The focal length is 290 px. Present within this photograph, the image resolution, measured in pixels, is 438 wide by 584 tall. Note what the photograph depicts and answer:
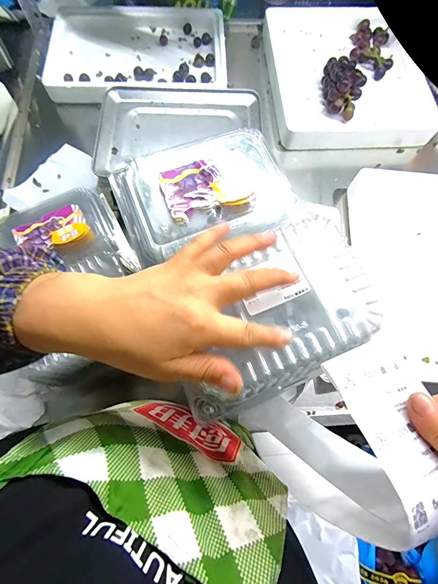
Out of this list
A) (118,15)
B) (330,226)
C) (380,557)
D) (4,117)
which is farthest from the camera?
(118,15)

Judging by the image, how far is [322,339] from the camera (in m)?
0.247

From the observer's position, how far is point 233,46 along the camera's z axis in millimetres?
854

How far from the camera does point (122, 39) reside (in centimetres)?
78.0

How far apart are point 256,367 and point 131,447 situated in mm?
128

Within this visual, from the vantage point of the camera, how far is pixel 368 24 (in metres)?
0.779

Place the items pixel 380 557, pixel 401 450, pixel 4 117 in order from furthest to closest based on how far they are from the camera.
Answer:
pixel 4 117, pixel 380 557, pixel 401 450

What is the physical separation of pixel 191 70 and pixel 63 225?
0.559 metres

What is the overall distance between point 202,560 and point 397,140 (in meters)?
0.868

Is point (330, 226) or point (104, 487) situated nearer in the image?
point (104, 487)

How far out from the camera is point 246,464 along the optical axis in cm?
30.6

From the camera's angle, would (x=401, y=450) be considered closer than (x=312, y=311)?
Yes

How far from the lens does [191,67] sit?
74.6 cm

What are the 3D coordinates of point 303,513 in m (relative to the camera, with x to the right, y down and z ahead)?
(0.167, 0.435, 0.572)

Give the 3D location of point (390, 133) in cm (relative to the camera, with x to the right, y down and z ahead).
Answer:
(40.8, -37.6, 69.2)

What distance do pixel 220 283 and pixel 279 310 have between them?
0.071 meters

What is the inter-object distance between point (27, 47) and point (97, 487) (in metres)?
1.096

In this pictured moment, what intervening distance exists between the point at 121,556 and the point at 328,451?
8.43 inches

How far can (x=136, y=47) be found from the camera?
0.780 meters

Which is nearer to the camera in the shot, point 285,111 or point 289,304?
point 289,304

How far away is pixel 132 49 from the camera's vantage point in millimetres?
773

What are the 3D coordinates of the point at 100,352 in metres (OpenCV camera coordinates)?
(-0.080, 0.041, 0.196)

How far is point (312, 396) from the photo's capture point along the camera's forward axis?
1.800 ft
